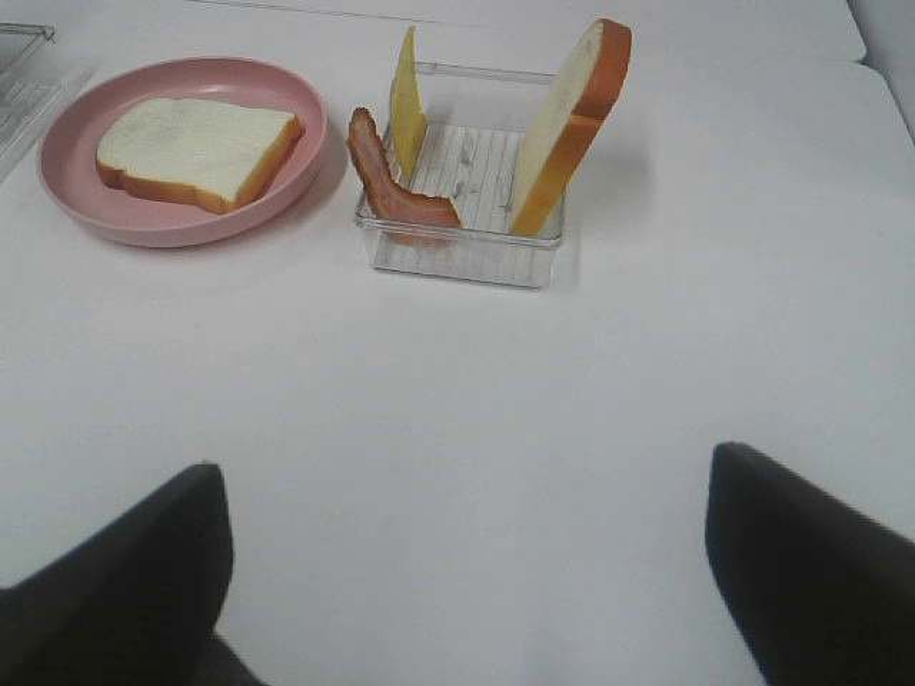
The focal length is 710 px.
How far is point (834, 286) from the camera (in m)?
0.478
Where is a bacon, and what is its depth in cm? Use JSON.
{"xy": [395, 203], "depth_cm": 46.6}
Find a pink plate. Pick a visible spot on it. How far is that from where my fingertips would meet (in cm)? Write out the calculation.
Where the fingertips would meet: at (458, 502), depth ≈ 12.0 cm
Pink plate: at (116, 215), depth ≈ 50.5 cm
Forward = object depth - fingertip depth = 50.5 - 12.0 = 38.5 cm
Right of the fingertips ≈ -23.9 cm
Down from the fingertips ≈ -10.3 cm
Total distance = √(forward² + right² + down²) = √(38.5² + (-23.9)² + (-10.3)²) = 46.5 cm
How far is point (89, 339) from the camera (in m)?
0.443
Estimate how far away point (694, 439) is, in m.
0.401
